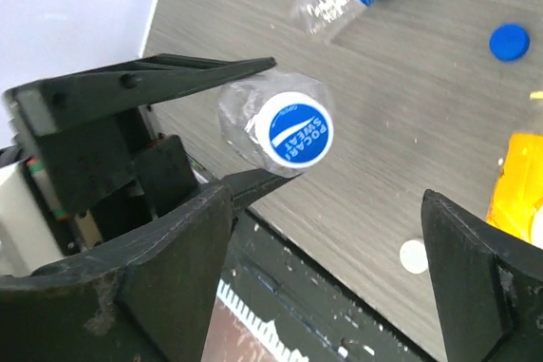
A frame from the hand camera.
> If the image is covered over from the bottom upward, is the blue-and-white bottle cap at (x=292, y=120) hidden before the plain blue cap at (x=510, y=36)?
yes
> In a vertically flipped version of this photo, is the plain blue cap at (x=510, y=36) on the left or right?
right
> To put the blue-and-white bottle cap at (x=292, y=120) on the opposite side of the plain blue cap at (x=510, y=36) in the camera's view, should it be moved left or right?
right
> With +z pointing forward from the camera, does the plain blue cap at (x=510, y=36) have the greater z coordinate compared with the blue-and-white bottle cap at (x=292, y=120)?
yes
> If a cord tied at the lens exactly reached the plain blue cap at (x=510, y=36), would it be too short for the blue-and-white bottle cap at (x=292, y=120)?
no
